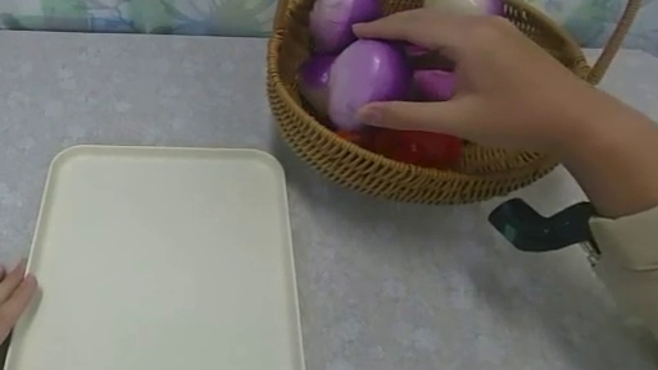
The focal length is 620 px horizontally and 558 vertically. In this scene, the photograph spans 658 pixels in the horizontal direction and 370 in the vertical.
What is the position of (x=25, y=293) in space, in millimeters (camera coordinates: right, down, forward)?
(-227, 94, 439)

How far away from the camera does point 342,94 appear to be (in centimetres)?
44.9

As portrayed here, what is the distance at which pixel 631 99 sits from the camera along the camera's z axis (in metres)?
0.713

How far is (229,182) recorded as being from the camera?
0.554 m

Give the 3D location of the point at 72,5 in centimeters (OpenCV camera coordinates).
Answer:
(-28.4, -22.5, 63.4)

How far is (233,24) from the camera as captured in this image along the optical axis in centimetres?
68.7

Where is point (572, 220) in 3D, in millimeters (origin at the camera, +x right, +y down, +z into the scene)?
(146, 22, 441)

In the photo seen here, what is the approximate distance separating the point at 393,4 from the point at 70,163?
0.366 m

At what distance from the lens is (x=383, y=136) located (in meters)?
0.575

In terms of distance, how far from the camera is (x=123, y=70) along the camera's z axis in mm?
616

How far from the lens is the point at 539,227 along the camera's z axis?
1.444 feet

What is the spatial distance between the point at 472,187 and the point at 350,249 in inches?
4.70

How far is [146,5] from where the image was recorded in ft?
2.080

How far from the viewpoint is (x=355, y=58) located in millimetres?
448
